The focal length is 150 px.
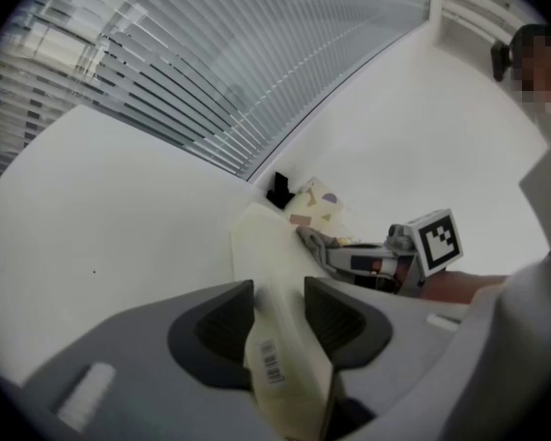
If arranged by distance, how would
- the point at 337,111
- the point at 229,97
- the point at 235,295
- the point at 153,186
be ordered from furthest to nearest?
the point at 337,111 > the point at 229,97 > the point at 153,186 > the point at 235,295

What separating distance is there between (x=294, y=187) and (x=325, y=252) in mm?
540

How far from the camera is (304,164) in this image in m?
0.640

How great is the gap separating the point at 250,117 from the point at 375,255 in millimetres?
445

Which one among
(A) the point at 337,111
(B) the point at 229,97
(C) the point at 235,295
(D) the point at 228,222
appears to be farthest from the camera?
(A) the point at 337,111

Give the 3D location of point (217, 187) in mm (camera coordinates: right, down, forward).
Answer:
(-123, -69, 289)

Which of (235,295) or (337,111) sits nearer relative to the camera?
(235,295)

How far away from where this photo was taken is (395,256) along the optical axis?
15.7cm

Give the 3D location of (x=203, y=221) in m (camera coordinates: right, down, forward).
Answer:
(-0.096, 0.003, 0.182)

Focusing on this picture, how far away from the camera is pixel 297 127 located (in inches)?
17.83

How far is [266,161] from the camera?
49.8cm

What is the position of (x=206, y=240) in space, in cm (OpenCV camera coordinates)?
(-8.2, 2.4, 16.4)

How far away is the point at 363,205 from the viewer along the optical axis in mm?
579

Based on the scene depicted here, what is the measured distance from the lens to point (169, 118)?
9.38 inches

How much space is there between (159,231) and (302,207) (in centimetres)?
45.5

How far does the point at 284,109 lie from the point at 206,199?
399 mm

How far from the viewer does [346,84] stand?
387 millimetres

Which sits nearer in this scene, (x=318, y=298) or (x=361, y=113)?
(x=318, y=298)

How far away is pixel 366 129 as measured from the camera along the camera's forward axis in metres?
0.571

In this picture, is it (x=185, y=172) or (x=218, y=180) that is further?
(x=218, y=180)

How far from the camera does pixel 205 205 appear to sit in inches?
8.35

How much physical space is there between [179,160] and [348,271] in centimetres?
35.6

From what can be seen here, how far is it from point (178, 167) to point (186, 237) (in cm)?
16.0
